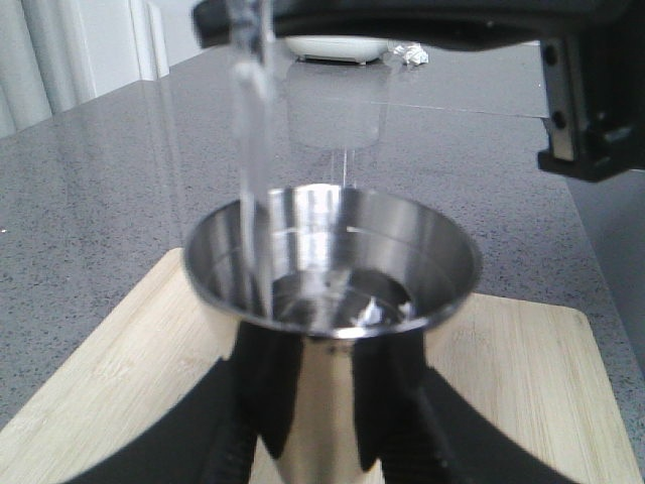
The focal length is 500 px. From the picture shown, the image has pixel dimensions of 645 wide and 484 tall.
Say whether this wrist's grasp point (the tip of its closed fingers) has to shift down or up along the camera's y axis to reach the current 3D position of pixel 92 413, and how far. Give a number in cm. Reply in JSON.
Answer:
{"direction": "down", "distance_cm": 5.7}

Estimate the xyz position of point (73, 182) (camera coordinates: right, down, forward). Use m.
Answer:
(-0.245, -0.039, 0.491)

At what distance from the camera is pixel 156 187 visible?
19.18 inches

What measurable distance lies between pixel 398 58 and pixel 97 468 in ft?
3.432

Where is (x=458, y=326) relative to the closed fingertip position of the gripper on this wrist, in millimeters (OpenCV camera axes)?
(80, 29, 179)

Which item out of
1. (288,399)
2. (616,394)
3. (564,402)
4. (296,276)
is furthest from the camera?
(616,394)

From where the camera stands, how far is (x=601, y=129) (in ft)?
0.370

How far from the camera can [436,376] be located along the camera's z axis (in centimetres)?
9.3

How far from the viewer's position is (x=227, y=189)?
0.487 m

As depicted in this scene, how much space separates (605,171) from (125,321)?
0.858ft

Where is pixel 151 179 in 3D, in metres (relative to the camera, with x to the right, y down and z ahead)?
(-0.172, -0.042, 0.501)

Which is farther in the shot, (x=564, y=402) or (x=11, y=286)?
(x=11, y=286)

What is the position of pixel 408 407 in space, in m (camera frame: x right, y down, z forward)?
(0.014, 0.031, 0.084)

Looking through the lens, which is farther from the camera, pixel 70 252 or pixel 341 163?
pixel 341 163

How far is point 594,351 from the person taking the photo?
28.3 centimetres

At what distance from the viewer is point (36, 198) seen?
459mm

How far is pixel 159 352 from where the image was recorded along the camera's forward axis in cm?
27.0

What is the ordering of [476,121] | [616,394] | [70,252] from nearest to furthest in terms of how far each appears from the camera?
[616,394] → [70,252] → [476,121]

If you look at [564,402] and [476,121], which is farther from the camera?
[476,121]

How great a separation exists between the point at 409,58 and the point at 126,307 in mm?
831

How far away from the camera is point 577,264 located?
1.279 feet

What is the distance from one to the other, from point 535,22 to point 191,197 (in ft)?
1.341

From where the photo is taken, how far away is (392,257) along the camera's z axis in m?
0.103

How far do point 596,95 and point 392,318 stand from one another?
0.067 meters

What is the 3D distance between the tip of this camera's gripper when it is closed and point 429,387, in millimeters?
36

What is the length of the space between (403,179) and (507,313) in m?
0.233

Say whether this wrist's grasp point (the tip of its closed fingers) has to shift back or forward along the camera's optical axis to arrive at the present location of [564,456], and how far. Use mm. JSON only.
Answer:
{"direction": "forward", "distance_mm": 108}
